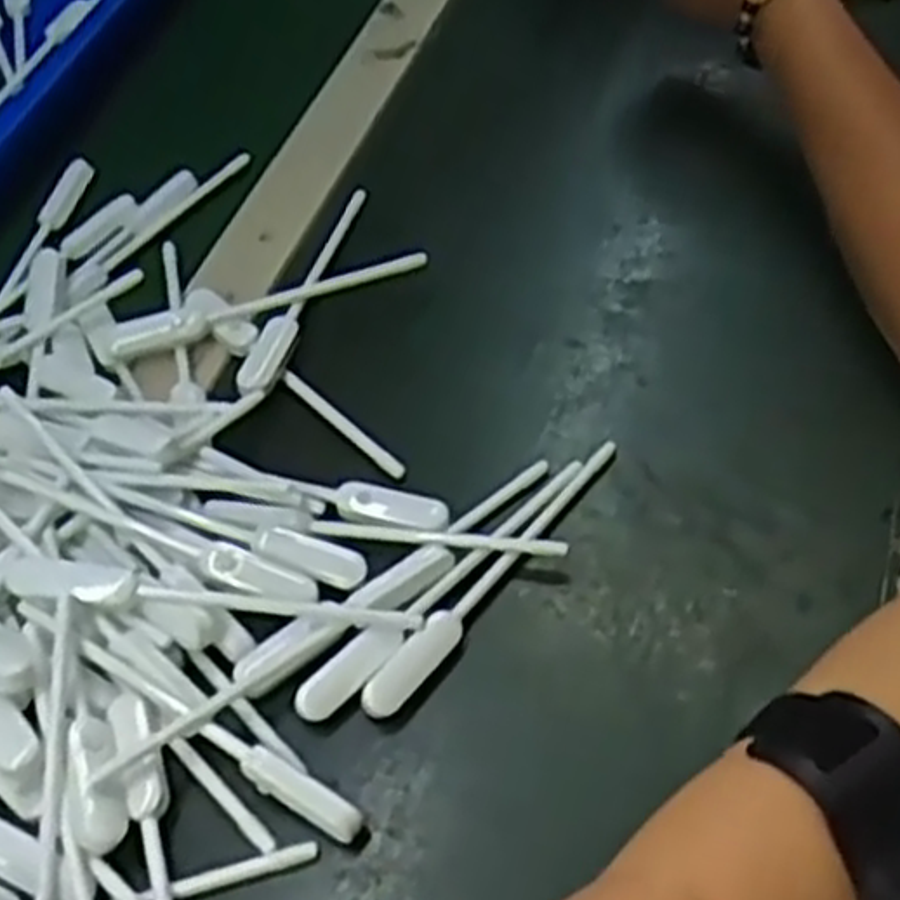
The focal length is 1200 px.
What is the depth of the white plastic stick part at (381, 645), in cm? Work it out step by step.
Edge pixels: (305, 719), (573, 461)
Physical size: about 13.7 cm
Size in the image = sqrt((573 - 305)^2 + (719 - 461)^2) = 372 px
Depth = focal length * physical size / size in the image = 1200 * 13.7 / 372 = 44.2 cm
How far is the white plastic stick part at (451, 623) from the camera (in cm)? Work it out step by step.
Edge pixels: (613, 442), (366, 715)
Physical size: about 13.7 cm
Size in the image = sqrt((613 - 366)^2 + (715 - 442)^2) = 368 px
Depth = focal length * physical size / size in the image = 1200 * 13.7 / 368 = 44.7 cm
